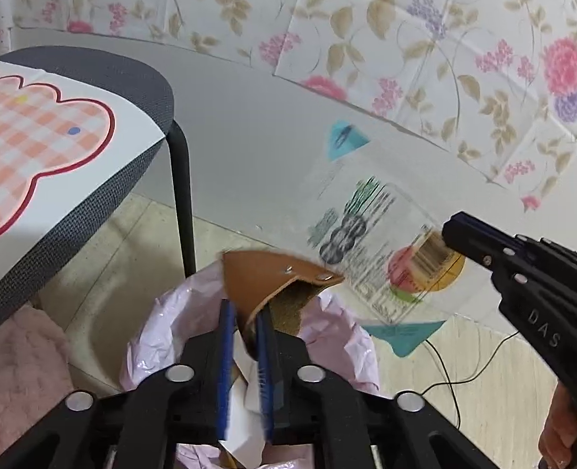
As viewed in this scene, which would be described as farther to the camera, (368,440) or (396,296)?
(396,296)

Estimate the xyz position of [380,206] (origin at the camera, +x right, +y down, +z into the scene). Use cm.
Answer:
(6.0, -1.8, 20.5)

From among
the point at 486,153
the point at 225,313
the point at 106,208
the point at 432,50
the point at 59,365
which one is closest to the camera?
the point at 225,313

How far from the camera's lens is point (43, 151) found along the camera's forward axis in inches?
6.68

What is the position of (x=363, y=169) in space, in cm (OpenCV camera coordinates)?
(5.0, -4.2, 20.7)

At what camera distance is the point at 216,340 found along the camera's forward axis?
9.4cm

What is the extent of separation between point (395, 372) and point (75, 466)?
76.1 centimetres

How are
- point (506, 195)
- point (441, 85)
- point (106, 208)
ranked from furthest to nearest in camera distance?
point (506, 195) → point (441, 85) → point (106, 208)

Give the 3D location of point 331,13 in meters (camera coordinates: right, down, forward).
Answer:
(0.076, -0.326, 0.401)

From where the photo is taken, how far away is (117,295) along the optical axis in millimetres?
589

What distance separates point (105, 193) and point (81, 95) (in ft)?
0.353

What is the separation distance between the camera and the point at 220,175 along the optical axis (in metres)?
0.670

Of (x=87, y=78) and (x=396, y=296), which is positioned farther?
(x=87, y=78)

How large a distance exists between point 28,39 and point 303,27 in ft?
2.066

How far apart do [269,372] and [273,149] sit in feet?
1.818

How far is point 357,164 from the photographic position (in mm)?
208

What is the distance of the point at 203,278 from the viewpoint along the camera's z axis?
14.24 inches

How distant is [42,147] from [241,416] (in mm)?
345

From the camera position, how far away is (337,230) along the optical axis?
21.6 centimetres

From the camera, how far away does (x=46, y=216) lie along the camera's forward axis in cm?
15.2

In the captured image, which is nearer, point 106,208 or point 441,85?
point 106,208

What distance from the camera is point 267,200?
2.274 ft

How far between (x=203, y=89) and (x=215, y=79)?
31mm
